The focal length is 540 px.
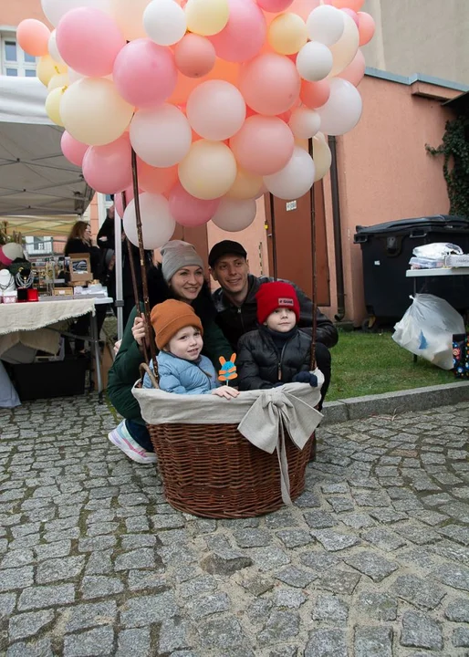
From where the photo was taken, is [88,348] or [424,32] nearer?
[88,348]

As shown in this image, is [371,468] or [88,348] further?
[88,348]

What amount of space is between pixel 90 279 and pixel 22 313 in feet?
3.39

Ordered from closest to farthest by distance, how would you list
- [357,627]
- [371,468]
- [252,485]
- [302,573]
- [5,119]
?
[357,627]
[302,573]
[252,485]
[371,468]
[5,119]

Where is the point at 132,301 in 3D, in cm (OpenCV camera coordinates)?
(-104, -28, 554)

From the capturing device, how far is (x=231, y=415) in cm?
225

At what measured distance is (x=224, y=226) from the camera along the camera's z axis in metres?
2.91

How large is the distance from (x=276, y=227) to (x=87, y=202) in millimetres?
2929

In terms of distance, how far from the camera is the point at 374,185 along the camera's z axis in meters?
7.92

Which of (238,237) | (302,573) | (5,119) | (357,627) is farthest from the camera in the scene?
(238,237)

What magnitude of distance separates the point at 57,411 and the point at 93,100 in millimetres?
3220

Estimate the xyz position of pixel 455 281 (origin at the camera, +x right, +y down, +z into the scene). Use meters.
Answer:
(2.58, -0.55, 6.30)

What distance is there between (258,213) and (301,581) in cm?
770

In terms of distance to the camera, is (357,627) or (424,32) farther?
(424,32)

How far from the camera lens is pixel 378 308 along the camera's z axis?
7137 millimetres

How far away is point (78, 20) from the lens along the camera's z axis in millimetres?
1938

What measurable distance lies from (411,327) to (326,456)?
2.14 metres

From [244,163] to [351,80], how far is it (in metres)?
0.83

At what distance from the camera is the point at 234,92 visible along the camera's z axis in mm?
2109

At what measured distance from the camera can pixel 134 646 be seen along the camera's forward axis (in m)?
1.60

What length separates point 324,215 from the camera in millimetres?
7863

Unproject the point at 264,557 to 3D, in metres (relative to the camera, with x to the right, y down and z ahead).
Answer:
(0.11, 0.89, 2.08)

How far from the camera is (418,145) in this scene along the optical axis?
27.4 feet
